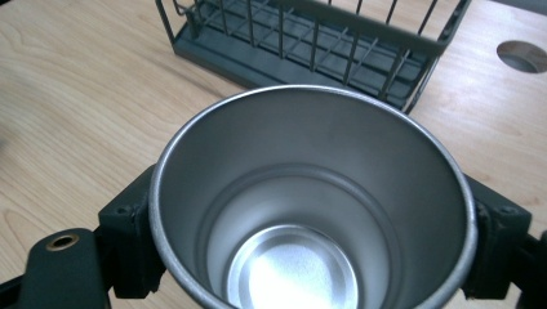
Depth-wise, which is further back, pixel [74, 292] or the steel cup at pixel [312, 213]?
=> the steel cup at pixel [312, 213]
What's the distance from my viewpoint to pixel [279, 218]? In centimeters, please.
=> 11.6 cm
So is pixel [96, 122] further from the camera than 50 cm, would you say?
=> no
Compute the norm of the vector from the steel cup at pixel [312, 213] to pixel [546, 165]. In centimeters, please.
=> 22.5 cm
